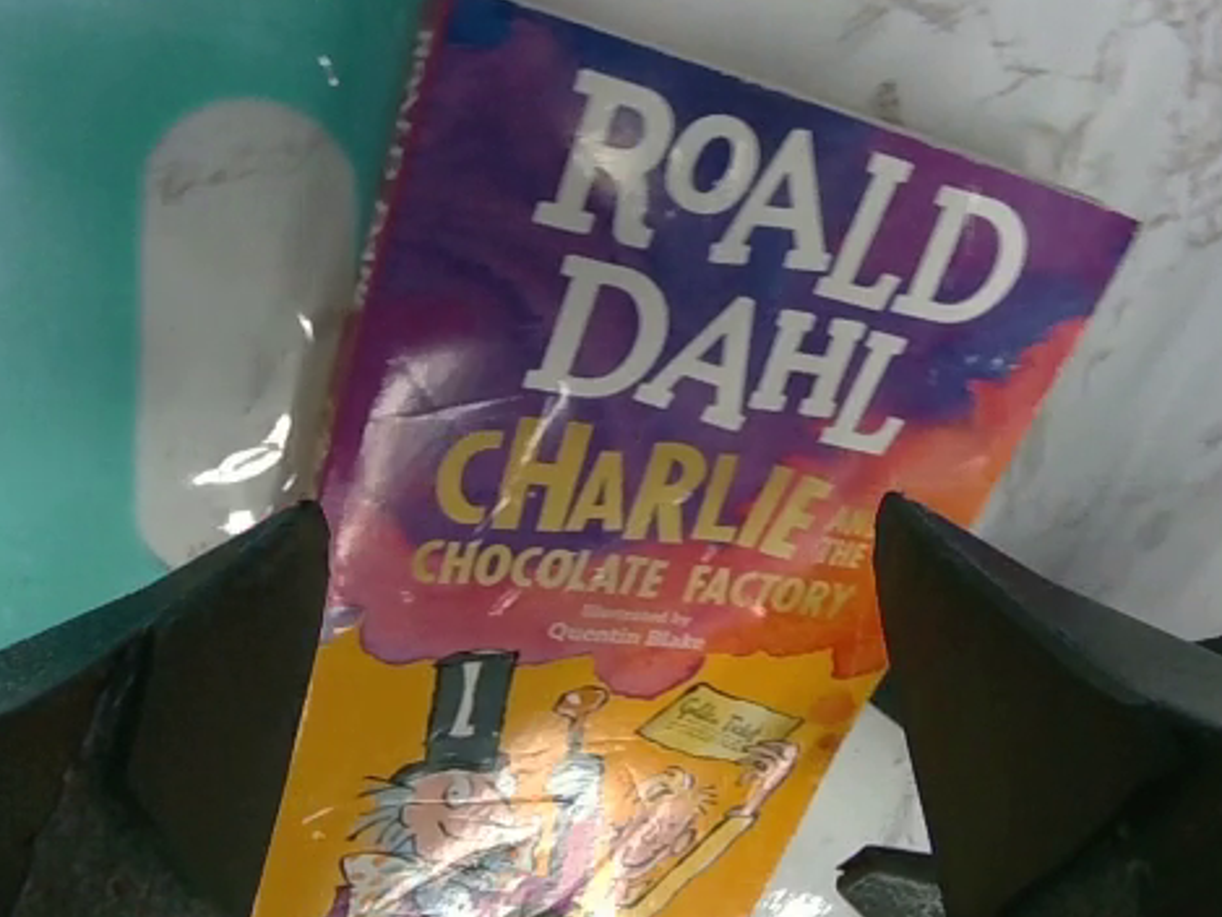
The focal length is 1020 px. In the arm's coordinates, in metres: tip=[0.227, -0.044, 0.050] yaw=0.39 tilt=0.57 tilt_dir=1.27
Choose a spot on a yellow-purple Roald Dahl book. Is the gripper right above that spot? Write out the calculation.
Yellow-purple Roald Dahl book: at (689, 308)
Spot straight below the gripper: (537, 448)
Offset right in the picture ≈ 0.027 m
Offset up in the picture ≈ 0.023 m
Picture right, in the arm's axes = (cos(yaw), sin(yaw)) = (cos(0.39), sin(0.39)) = (0.925, 0.380)
Picture up, in the arm's axes = (-sin(yaw), cos(yaw)) = (-0.380, 0.925)
Move = offset right × picture right + offset up × picture up = 0.027 × (0.925, 0.380) + 0.023 × (-0.380, 0.925) = (0.016, 0.032) m
Goal = tip + move = (0.227, -0.044) + (0.016, 0.032) = (0.243, -0.012) m
Length of the move = √(0.016² + 0.032²) = 0.036 m
Lined up (within 0.02 m)? 0.036 ≥ 0.02, so no
